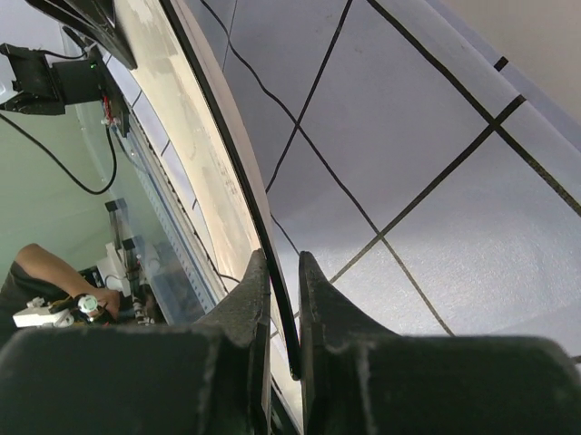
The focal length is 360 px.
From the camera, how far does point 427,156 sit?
0.486 ft

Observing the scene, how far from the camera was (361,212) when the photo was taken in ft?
0.629

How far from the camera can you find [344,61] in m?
0.167

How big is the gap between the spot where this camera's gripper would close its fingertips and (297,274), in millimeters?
121

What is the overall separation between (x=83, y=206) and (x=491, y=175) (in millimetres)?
1837

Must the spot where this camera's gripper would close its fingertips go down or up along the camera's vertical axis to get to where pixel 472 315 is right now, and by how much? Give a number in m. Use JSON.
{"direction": "down", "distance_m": 0.027}

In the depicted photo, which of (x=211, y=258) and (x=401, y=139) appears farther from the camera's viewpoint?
(x=211, y=258)

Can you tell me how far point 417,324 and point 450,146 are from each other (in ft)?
0.318

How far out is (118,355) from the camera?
0.032m

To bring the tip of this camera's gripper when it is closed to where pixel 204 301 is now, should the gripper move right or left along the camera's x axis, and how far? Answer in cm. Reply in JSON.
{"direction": "left", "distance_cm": 12.8}

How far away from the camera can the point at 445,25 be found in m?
0.125

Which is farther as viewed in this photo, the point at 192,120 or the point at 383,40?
the point at 192,120

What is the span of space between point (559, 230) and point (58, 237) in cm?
194.3

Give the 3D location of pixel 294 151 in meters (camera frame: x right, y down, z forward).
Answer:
(0.001, -0.041, 0.223)

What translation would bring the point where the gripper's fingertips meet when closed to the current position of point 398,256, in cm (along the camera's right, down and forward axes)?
(5.5, 0.3, 3.1)

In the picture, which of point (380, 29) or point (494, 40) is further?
point (380, 29)

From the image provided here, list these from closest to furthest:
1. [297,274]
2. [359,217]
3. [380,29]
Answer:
[380,29] < [359,217] < [297,274]

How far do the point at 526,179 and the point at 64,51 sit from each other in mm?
972

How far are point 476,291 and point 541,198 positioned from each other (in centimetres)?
5.0

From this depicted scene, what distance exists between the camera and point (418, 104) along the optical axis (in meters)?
0.144

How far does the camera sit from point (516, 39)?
109 mm

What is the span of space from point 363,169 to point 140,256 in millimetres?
845

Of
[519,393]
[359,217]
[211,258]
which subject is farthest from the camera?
[211,258]

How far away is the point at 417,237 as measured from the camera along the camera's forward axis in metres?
0.167

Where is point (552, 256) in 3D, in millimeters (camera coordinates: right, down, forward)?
(90, 14, 122)

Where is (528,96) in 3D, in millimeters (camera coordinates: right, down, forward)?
(75, -39, 112)

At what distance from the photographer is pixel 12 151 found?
1376 mm
